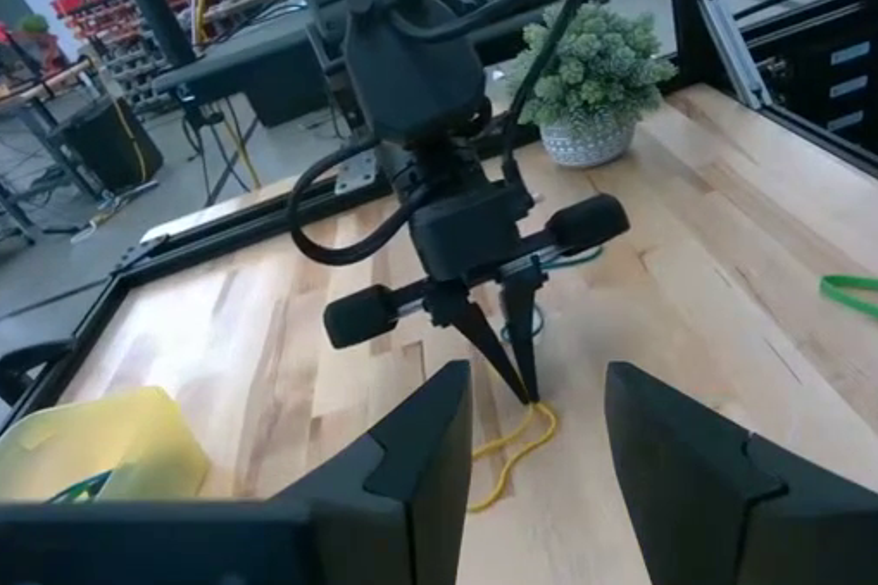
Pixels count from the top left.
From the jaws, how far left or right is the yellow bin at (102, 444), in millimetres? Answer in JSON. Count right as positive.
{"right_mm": -283}
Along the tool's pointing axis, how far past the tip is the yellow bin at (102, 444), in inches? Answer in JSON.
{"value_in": 9.1}
